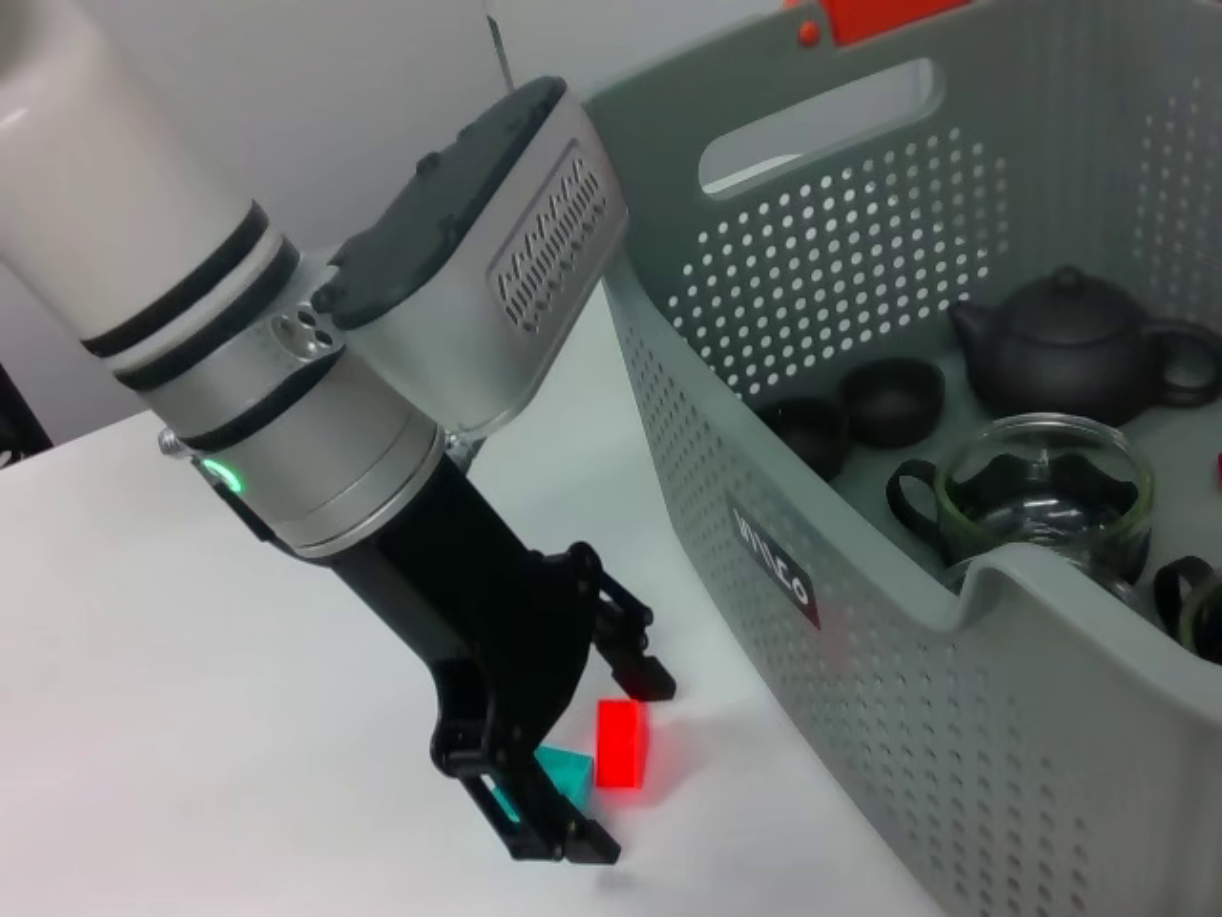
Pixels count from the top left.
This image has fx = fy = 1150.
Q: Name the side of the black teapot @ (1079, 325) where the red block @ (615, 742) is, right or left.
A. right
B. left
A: B
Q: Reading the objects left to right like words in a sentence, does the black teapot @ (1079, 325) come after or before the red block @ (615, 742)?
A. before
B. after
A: B
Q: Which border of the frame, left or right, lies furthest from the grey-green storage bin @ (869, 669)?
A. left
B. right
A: A
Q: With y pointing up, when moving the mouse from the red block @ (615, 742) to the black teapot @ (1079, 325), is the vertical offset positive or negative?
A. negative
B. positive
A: B
